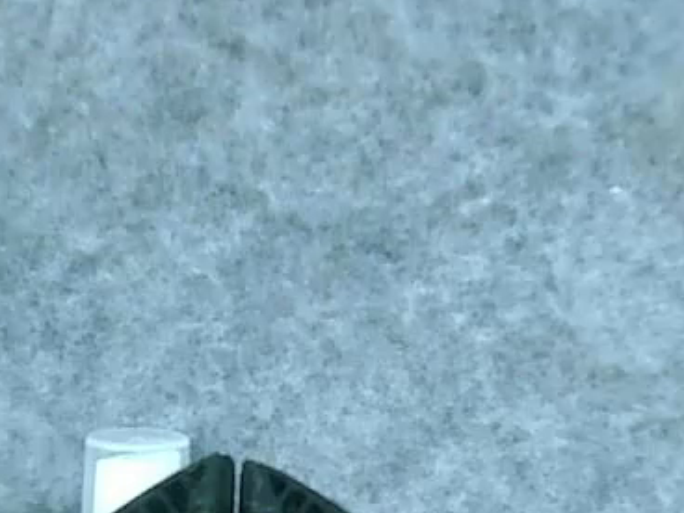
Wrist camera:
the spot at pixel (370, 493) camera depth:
142mm
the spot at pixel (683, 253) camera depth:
138mm
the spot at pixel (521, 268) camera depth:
140mm
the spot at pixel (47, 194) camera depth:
142mm
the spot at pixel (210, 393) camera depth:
142mm
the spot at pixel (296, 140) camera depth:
140mm
